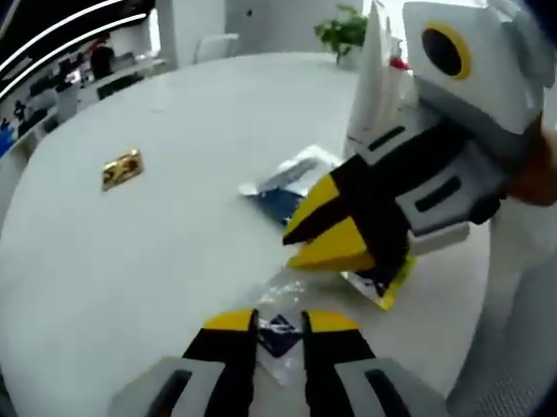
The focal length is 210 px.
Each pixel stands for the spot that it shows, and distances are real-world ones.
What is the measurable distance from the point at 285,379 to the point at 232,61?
1113 mm

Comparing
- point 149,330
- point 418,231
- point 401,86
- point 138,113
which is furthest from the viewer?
point 138,113

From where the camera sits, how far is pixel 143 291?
4.89 inches

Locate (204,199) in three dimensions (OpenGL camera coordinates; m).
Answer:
(-0.069, 0.009, -0.189)

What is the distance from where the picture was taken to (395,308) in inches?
4.87

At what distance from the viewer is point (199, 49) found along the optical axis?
81.3cm

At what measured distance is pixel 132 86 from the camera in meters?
0.647

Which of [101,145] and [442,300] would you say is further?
[101,145]

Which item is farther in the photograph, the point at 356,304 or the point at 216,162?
the point at 216,162

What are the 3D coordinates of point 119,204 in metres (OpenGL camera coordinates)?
(-0.171, 0.006, -0.182)

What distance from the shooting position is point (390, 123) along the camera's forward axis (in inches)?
4.45

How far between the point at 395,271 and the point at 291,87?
0.471m

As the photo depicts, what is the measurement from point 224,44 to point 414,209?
4.527ft

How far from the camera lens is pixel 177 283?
13.2cm

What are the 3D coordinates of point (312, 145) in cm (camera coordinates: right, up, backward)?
(4.4, 8.1, -26.1)

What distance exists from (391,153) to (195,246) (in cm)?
15.1

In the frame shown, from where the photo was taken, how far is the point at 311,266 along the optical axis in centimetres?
10.8

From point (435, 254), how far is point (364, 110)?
0.156 metres

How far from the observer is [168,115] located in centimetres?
33.9

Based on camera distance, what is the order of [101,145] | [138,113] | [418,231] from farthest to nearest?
[138,113] > [101,145] > [418,231]

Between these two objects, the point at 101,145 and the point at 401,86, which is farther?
the point at 101,145

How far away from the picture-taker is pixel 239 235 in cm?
16.4

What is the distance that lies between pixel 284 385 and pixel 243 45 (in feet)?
12.513
